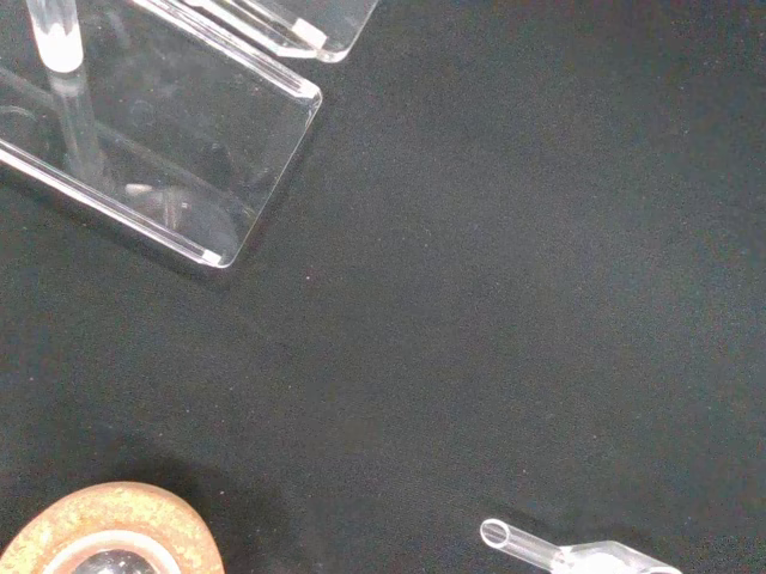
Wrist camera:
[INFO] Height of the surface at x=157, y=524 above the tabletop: 0.027 meters.
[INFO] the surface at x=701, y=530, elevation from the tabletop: 0.000 meters.
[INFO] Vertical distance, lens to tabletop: 0.310 meters.
